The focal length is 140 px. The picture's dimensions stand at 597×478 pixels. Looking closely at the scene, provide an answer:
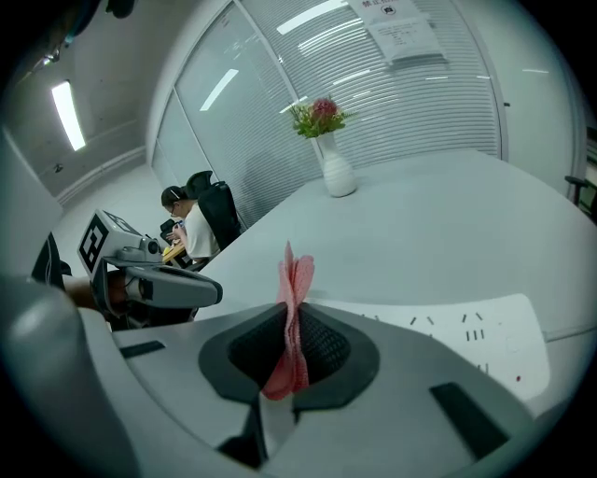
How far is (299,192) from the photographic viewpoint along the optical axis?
0.766 meters

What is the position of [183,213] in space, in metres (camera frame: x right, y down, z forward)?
(-0.819, -0.160, 0.870)

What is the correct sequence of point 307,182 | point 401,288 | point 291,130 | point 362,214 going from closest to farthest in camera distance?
1. point 401,288
2. point 362,214
3. point 291,130
4. point 307,182

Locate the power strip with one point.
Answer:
(466, 337)

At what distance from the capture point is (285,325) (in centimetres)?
9.8

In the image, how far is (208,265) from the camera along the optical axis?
1.388 feet

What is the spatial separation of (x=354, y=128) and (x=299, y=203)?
55.5 cm

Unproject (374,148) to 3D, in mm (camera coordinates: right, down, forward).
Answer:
(439, -478, 650)

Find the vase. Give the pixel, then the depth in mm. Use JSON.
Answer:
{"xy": [335, 171], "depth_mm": 406}

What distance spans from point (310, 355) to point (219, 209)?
42.34 inches

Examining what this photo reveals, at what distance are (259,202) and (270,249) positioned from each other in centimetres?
110.0

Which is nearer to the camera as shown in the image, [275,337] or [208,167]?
[275,337]

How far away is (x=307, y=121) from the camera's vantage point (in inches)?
13.43

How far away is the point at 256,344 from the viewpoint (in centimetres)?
6.9

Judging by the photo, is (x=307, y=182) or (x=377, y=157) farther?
(x=307, y=182)

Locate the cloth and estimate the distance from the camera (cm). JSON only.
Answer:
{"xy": [292, 308], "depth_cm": 9.8}

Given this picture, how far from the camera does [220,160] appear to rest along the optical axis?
123.8cm

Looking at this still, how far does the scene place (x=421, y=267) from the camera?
0.139 meters

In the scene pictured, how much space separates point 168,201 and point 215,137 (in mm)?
769

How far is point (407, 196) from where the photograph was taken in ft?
0.916
